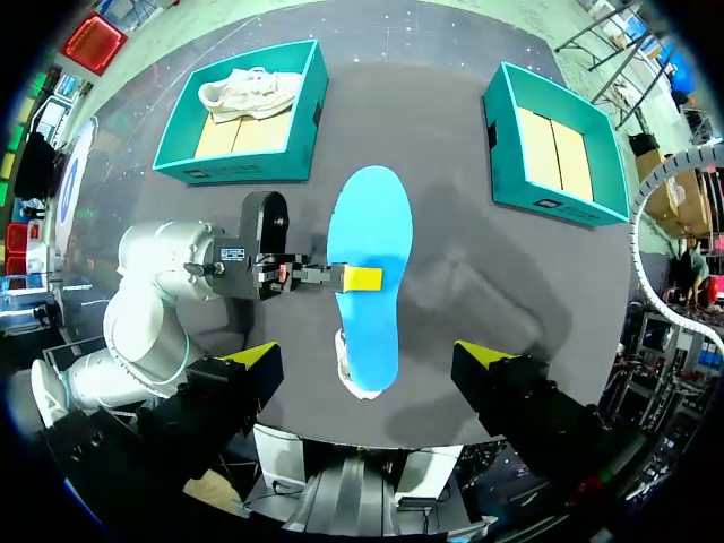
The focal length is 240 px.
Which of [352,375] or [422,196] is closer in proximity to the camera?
[352,375]

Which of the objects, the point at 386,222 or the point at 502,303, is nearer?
the point at 386,222

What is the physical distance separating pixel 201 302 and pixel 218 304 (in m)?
0.059

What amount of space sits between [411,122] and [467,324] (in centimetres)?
45.5

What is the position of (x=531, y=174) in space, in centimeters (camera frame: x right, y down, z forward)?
(38.7, -20.2, 44.4)

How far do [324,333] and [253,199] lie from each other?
337 millimetres

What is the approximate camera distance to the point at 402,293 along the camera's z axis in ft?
1.534

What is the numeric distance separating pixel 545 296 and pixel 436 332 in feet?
0.946

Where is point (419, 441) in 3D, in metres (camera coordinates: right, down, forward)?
(0.129, 0.450, 0.459)

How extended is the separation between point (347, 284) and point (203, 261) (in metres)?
0.162

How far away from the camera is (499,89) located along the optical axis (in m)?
0.358

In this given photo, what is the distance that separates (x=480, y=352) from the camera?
0.093 metres

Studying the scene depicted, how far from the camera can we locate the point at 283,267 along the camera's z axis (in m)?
0.216

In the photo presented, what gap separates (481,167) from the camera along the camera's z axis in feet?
1.502

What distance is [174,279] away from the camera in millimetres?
210

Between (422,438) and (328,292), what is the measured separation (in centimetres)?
43.0

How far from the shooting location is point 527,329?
451 mm

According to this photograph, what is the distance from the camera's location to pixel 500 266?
45.6 centimetres

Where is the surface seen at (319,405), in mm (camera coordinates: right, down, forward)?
(-109, 335, 472)

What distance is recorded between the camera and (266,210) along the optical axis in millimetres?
214

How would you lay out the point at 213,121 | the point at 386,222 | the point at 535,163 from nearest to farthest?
the point at 386,222 → the point at 535,163 → the point at 213,121

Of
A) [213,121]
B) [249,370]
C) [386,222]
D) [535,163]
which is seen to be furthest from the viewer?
[213,121]

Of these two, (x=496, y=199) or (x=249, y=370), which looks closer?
(x=249, y=370)
